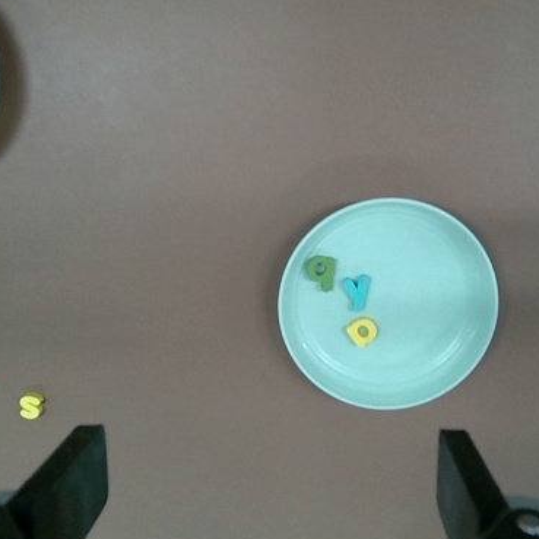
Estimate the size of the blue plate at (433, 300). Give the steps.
Physical size ≈ 19.7 cm
Opposite edges: (278, 303), (497, 303)
Size in pixels = 497 − 278 = 219 px
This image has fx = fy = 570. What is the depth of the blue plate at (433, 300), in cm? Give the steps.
Depth = focal length × physical size / size in pixels = 570 × 19.7 / 219 = 51.3 cm
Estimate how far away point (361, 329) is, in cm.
53.6
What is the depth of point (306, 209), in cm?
52.1
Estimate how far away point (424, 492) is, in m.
0.573
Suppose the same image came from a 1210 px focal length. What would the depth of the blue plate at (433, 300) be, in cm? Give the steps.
Depth = focal length × physical size / size in pixels = 1210 × 19.7 / 219 = 108.8 cm
